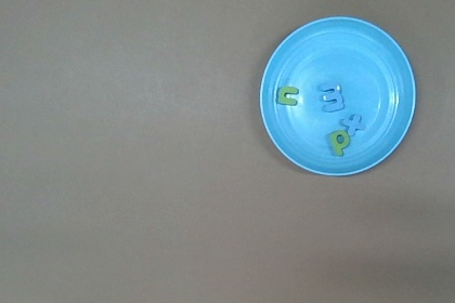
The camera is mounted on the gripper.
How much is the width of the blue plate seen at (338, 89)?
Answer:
19.9 centimetres
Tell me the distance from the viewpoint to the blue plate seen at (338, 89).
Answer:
55.5 centimetres
